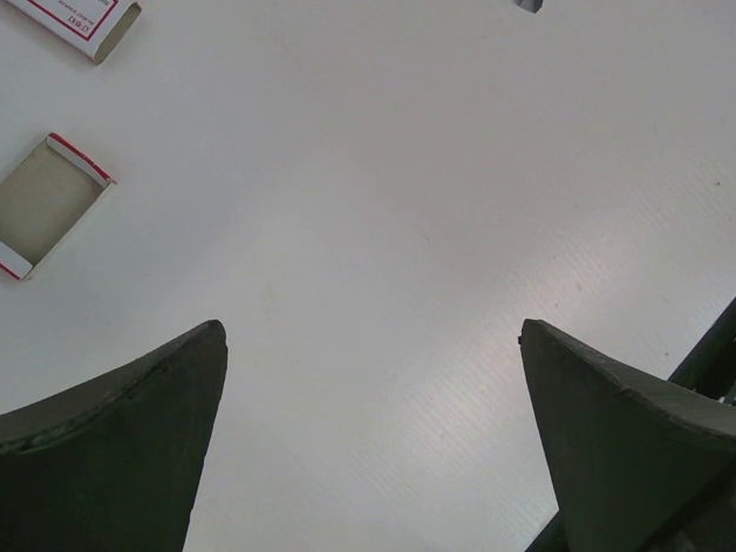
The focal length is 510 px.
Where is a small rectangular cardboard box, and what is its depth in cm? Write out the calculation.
Position in the image: (53, 188)
Edge pixels: (5, 179), (64, 235)
Size in the image = √((64 − 5)² + (235 − 179)²) = 81 px
True size ≈ 4.0 cm
Distance = focal length × true size ÷ size in the image = 510 × 4.0 ÷ 81 = 25.2 cm
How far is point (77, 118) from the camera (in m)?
0.266
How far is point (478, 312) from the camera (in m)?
0.316
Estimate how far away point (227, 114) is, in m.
0.284
